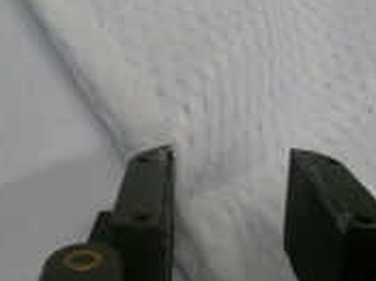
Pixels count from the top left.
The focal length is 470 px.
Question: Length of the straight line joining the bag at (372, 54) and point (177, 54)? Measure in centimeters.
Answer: Around 7.7 cm, point to point.

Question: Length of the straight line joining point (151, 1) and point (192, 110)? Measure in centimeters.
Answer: Around 3.6 cm, point to point.

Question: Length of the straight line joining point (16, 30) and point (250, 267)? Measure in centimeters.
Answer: Around 10.5 cm, point to point.

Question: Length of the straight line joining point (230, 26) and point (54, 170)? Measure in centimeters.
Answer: Around 7.0 cm, point to point.

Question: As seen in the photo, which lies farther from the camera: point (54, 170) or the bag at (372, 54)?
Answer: Farther: the bag at (372, 54)

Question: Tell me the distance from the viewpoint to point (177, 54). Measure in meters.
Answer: Approximately 0.136 m.

